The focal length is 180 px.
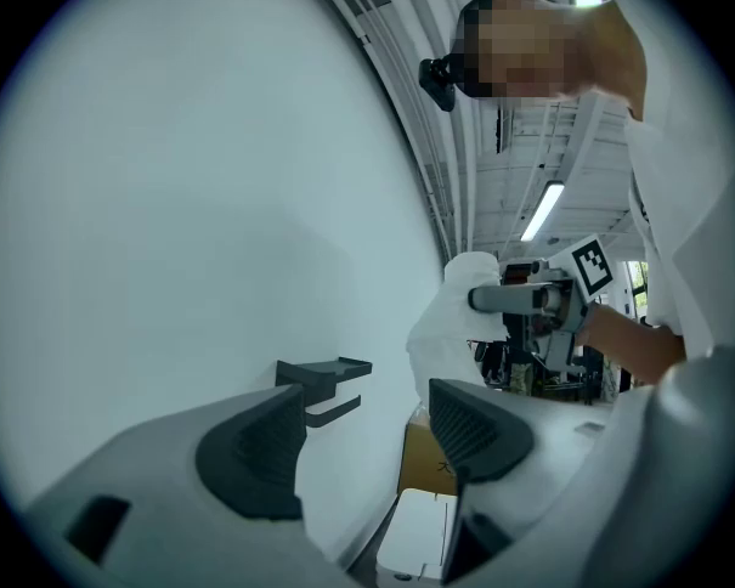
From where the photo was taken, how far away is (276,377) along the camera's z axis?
0.265 metres

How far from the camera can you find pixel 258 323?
24.8cm

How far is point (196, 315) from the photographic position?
17.0 cm

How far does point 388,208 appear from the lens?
80.1cm

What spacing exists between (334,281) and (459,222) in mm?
2236

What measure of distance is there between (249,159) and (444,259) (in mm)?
3749

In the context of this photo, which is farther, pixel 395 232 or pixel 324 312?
pixel 395 232

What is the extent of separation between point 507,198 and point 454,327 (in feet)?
9.305

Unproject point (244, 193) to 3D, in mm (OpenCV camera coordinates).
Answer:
(-185, -154, 228)

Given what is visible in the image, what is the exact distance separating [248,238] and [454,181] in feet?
6.067

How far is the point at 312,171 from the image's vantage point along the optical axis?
36.5cm

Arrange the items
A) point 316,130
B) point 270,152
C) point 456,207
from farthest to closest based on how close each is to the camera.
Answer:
point 456,207 > point 316,130 > point 270,152

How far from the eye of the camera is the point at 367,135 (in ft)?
2.130

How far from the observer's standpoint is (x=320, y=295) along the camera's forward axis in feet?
1.243

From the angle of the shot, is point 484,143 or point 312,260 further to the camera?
point 484,143

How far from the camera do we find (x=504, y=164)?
1496mm

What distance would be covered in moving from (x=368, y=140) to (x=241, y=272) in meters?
0.787

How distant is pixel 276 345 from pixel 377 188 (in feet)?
2.297

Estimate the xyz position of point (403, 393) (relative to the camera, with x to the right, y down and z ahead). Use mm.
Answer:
(203, 546, 928)

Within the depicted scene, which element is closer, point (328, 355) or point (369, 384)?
point (328, 355)

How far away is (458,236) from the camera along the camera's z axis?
2386mm

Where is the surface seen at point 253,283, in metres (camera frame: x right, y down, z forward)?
(-0.169, -0.016, 0.246)

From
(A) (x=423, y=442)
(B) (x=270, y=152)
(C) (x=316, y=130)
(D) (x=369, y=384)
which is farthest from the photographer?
(A) (x=423, y=442)
